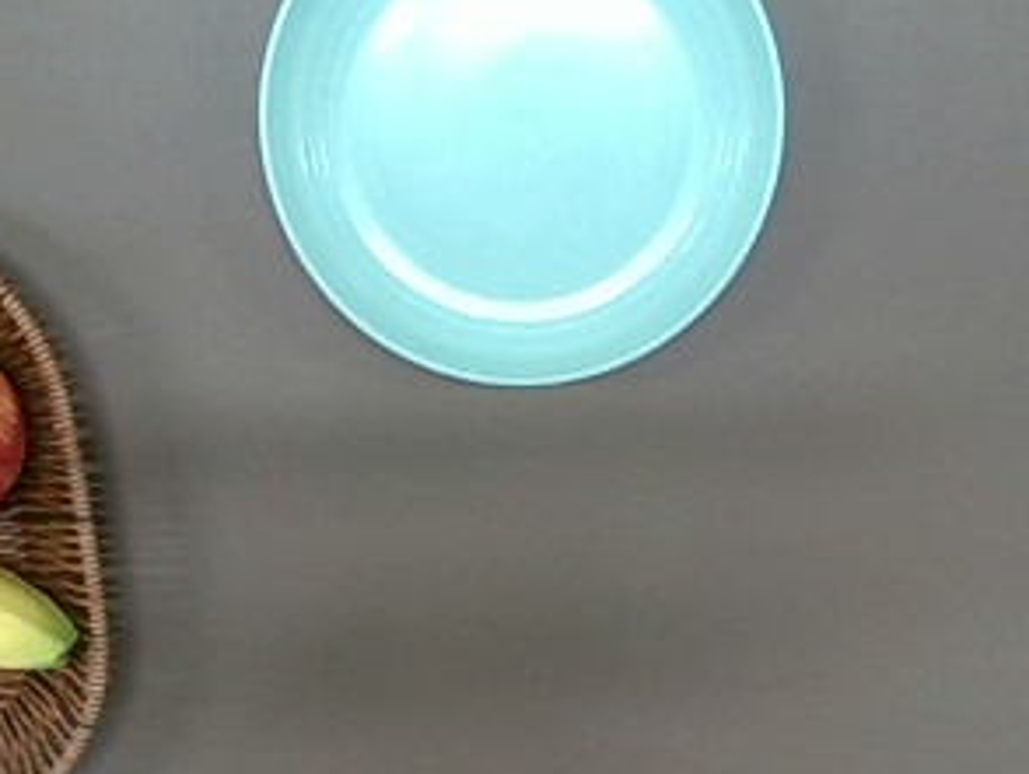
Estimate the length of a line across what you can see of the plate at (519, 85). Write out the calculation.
Real size ≈ 19.8 cm
Opposite edges: (260, 115), (782, 115)
Size in pixels = 782 - 260 = 522 px
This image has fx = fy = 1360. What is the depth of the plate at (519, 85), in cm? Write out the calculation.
Distance from the camera = focal length × real size / size in pixels = 1360 × 19.8 / 522 = 51.6 cm
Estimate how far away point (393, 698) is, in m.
0.597
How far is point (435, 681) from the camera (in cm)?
59.5
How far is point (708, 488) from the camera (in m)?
0.571
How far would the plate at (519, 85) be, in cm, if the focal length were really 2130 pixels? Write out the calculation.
Distance from the camera = focal length × real size / size in pixels = 2130 × 19.8 / 522 = 80.8 cm
